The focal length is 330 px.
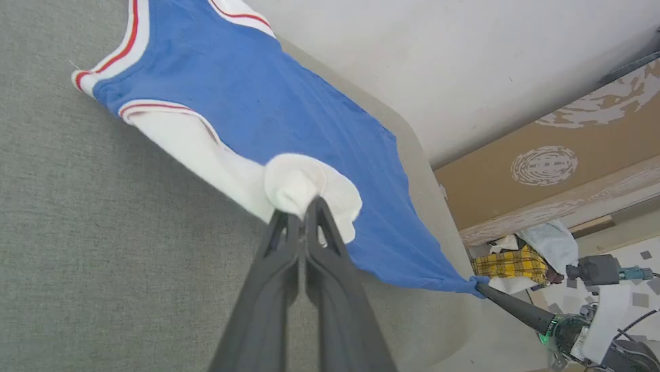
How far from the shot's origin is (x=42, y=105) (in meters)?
0.205

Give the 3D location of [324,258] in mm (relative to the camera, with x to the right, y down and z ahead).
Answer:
(-2, 17, 81)

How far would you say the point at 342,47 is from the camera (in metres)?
0.727

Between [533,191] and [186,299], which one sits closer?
[186,299]

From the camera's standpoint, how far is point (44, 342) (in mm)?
169

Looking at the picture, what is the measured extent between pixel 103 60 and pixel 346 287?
0.924 feet

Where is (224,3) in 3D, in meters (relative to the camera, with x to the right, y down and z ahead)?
(-0.138, -0.239, 0.409)

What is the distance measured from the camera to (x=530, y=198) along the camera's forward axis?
995mm

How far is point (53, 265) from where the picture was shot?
0.599 ft

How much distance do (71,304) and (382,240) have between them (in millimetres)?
308

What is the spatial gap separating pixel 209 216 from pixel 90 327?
0.107 m

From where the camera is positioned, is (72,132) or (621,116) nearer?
(72,132)

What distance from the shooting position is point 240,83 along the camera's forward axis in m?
0.360

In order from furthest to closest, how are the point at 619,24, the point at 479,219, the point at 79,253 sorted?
the point at 479,219 > the point at 619,24 > the point at 79,253

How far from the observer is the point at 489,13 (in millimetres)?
716

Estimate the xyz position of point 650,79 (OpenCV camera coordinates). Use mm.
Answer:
(804, -265, 821)

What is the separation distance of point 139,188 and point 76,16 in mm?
162

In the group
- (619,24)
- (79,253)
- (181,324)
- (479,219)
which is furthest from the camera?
(479,219)

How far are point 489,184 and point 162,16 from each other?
3.436 feet

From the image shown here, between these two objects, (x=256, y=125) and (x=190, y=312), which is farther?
(x=256, y=125)

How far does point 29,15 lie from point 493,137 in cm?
129.6

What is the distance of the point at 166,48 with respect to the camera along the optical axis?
29.7 centimetres

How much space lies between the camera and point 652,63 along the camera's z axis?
82.3 centimetres
